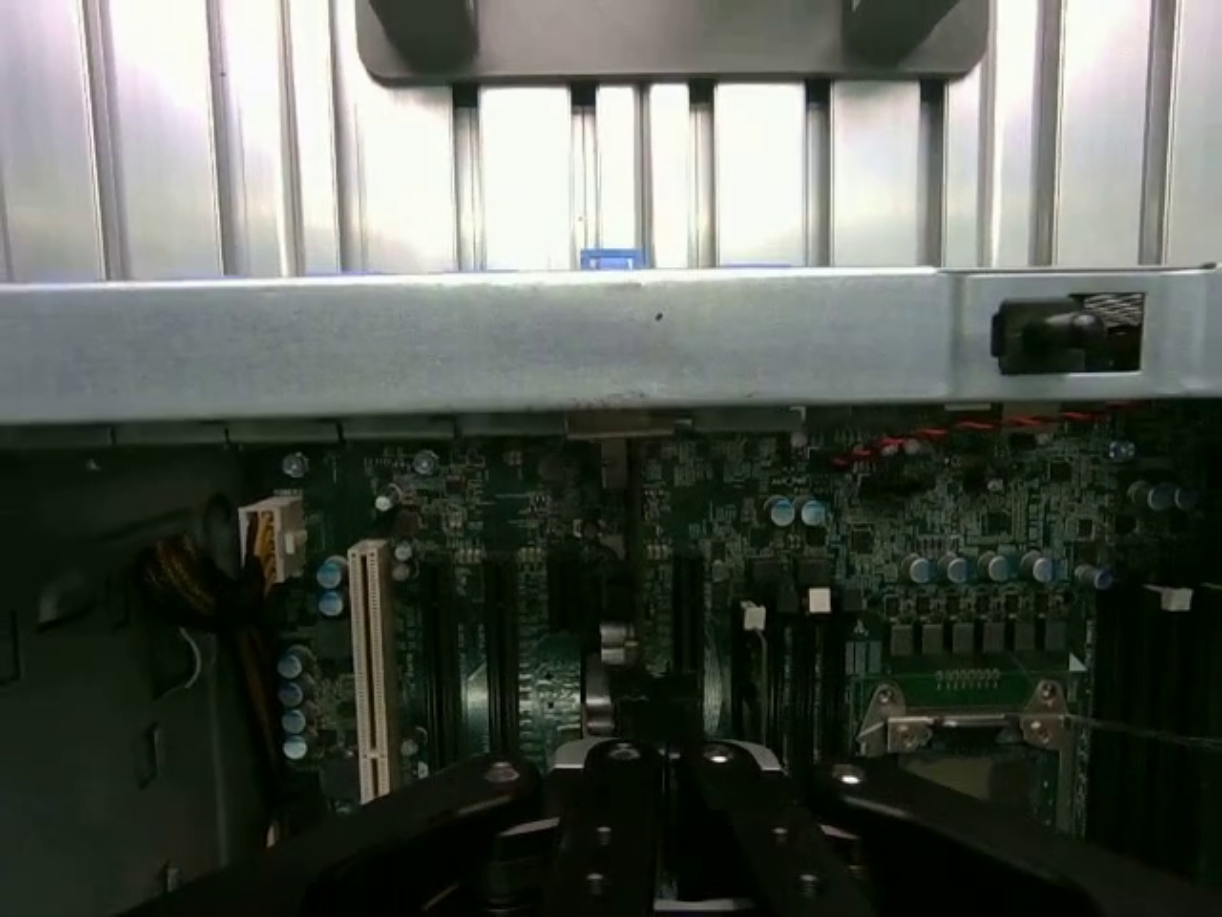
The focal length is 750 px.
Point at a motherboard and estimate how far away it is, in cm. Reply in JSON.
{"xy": [863, 581], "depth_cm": 24.8}
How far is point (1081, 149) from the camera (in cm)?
25.8
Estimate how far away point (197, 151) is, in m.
0.248
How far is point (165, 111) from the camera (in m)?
0.247
